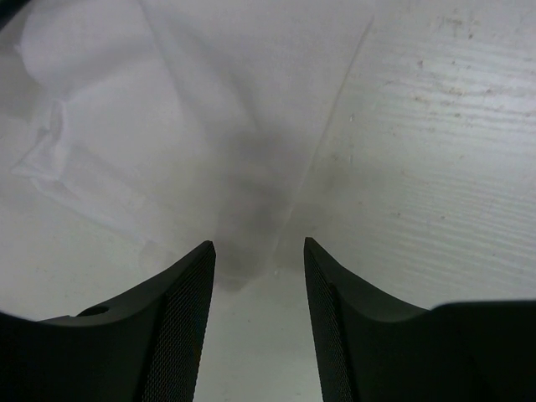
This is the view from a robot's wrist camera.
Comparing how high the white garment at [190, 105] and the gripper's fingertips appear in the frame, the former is higher.
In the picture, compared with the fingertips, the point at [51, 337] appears lower.
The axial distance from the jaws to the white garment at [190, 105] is 7.8 centimetres.
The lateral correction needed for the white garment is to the left.
